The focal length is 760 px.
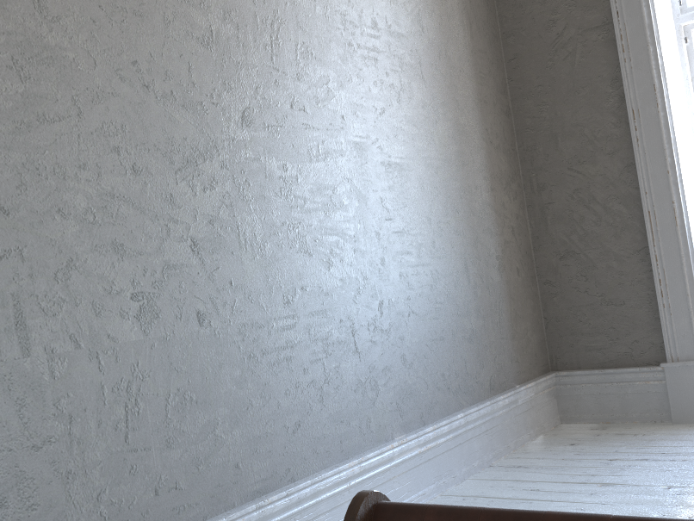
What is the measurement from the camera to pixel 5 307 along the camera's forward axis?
1883mm

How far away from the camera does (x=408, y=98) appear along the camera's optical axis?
3460 millimetres

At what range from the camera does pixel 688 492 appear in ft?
8.94

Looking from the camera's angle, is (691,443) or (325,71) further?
(691,443)

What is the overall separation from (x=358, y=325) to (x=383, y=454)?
496 millimetres

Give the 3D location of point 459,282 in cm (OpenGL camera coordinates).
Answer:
(53, -11, -360)

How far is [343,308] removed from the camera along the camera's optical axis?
2.89m

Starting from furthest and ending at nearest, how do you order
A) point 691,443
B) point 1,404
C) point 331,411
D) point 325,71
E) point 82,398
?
point 691,443 → point 325,71 → point 331,411 → point 82,398 → point 1,404

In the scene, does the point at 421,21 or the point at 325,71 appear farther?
the point at 421,21

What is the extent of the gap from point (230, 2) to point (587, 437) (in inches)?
105

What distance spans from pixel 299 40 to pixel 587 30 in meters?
1.90

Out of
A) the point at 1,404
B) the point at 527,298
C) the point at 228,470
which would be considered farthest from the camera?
the point at 527,298

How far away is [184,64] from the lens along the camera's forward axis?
2.43 m

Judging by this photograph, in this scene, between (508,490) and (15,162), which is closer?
(15,162)

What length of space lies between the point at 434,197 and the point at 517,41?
1337mm

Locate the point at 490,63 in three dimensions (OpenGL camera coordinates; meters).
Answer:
(0.80, 1.10, -4.19)

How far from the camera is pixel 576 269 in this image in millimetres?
4132

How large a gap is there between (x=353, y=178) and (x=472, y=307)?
101 centimetres

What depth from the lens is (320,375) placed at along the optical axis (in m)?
2.74

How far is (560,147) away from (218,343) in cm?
252

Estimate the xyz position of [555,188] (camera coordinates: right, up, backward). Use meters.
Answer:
(1.16, 0.40, -4.18)

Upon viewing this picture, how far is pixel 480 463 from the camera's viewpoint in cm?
348

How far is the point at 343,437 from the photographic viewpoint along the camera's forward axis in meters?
2.79
